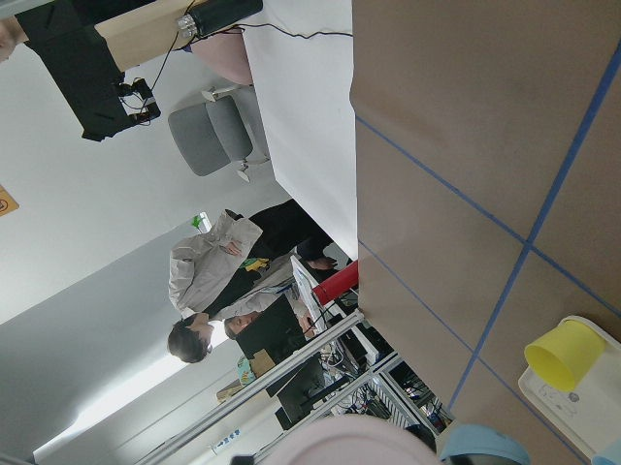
Given the surface at column 403, row 333 and the surface at column 526, row 250, return the one closer to the camera.
the surface at column 526, row 250

camera distance: the surface at column 416, row 267 less than the surface at column 582, row 395? Yes or no?
no

Q: distance between the surface at column 403, row 333 and the surface at column 582, row 395, in meters?
0.57 m

Tell me the distance from the viewpoint to the surface at column 494, row 306. Give it in meters.
0.81 m

